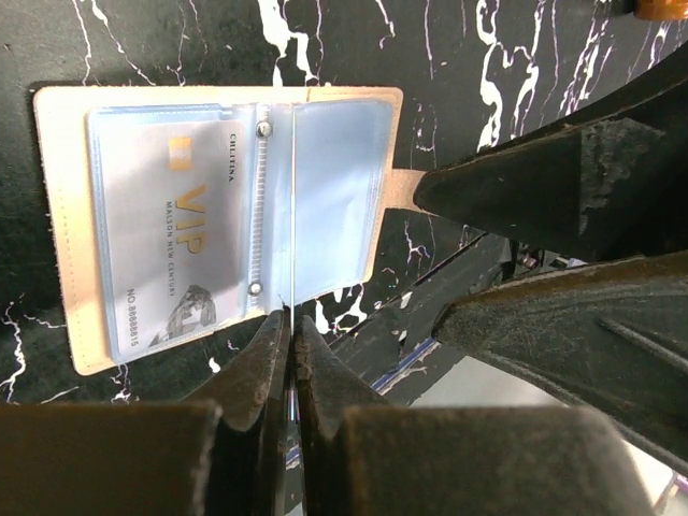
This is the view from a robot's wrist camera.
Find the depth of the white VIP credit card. It's roughly 6.4 inches from the lens.
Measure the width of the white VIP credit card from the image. I'd put it at 2.3 inches.
